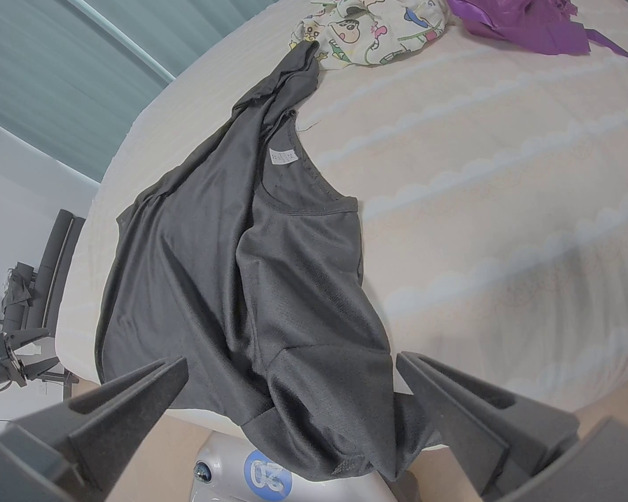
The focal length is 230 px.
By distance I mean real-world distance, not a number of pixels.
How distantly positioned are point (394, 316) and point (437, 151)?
0.139 metres

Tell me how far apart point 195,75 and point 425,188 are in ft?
3.374

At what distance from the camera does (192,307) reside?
21.4 centimetres

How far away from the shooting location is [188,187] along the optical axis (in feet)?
1.070

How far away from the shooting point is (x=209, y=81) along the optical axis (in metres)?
0.546

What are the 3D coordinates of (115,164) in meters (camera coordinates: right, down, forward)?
(-0.982, -0.437, 0.839)

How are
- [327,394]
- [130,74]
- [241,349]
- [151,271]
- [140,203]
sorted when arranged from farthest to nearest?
[130,74] → [140,203] → [151,271] → [241,349] → [327,394]

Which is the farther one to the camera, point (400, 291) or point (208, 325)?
point (208, 325)

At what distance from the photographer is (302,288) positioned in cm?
17.7

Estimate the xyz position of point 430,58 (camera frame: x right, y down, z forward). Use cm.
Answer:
(14.7, -22.7, 20.9)

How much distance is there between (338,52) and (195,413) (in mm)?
481

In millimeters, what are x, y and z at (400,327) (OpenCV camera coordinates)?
(58, 50, 146)

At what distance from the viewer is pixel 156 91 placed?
3.958ft

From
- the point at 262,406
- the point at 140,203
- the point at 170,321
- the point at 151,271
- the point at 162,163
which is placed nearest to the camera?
the point at 262,406

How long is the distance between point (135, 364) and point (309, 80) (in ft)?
1.514

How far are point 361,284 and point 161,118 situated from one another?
929 millimetres

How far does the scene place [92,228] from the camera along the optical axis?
640mm

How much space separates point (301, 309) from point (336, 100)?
0.244 m

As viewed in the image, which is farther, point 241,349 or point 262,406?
point 241,349

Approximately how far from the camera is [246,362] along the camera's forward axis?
0.575 ft

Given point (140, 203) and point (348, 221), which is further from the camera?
point (140, 203)

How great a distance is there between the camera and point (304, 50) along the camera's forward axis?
0.880ft

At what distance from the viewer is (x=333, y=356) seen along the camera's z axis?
0.139m
